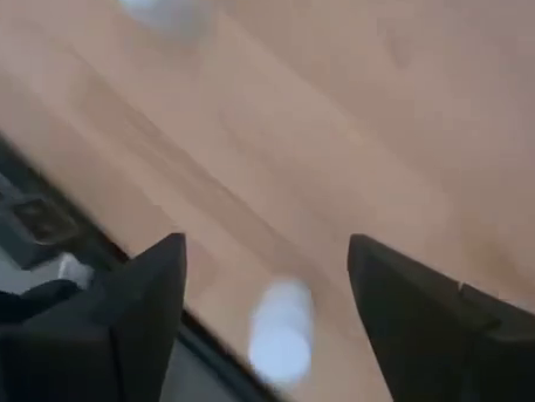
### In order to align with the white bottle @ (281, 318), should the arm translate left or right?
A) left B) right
B

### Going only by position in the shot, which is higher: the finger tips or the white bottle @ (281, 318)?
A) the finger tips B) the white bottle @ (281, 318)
A

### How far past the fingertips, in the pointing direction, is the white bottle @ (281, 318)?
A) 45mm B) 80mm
B

